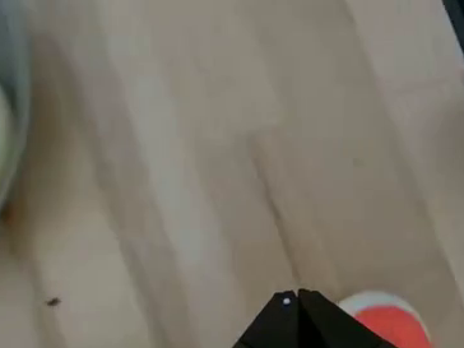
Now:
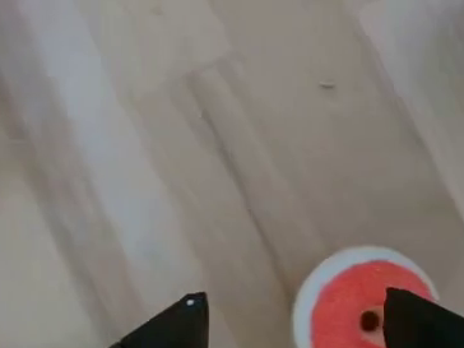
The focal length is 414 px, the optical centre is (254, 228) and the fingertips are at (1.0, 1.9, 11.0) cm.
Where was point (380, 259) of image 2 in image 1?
[391, 305]
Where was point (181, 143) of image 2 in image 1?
[235, 190]
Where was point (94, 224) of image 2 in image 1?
[158, 248]
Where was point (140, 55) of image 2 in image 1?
[209, 115]
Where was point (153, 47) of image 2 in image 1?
[220, 110]
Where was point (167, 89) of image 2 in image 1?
[228, 146]
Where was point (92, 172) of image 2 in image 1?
[160, 206]
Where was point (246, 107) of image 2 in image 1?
[290, 167]
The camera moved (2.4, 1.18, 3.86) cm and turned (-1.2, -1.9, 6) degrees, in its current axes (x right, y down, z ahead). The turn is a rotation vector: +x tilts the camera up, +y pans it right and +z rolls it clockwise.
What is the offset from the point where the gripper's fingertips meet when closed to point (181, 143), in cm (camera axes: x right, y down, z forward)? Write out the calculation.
In image 1: (235, 190)
Lens distortion: small
Corrected for the turn = (235, 190) rotated by (1.2, 1.9, -6) degrees = (244, 183)
Shift in x = 244 - 181 = 63 px
Pixels from centre = 244 - 254 = -10 px
Depth = (focal length · move right - pixels from centre · move ahead) / shift = (414 · 2.4 - (-10) · 3.86) / 63 = (993.6 - (-38.6)) / 63 = 1032.2 / 63 = 16.4 cm
Right of the camera = (x - centre x) · depth / focal length = (181 - 254) · 16.4 / 414 = -2.9 cm
Down from the camera = (y - centre y) · depth / focal length = (143 - 228) · 16.4 / 414 = -3.4 cm
Offset = (right, down, depth) - fingertips = (-2.9, -3.4, 16.4) - (1.0, 1.9, 11.0) = (-3.9, -5.3, 5.4) cm
Between the fingers? no
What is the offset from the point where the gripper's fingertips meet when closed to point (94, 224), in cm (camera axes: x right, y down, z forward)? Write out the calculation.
In image 1: (158, 248)
Lens distortion: small
Corrected for the turn = (158, 248) rotated by (1.2, 1.9, -6) degrees = (175, 248)
Shift in x = 175 - 94 = 81 px
Pixels from centre = 175 - 254 = -79 px
Depth = (focal length · move right - pixels from centre · move ahead) / shift = (414 · 2.4 - (-79) · 3.86) / 81 = (993.6 - (-304.94)) / 81 = 1298.54 / 81 = 16.0 cm
Right of the camera = (x - centre x) · depth / focal length = (94 - 254) · 16.0 / 414 = -6.2 cm
Down from the camera = (y - centre y) · depth / focal length = (224 - 228) · 16.0 / 414 = -0.2 cm
Offset = (right, down, depth) - fingertips = (-6.2, -0.2, 16.0) - (1.0, 1.9, 11.0) = (-7.2, -2.1, 5.0) cm
Between the fingers? no
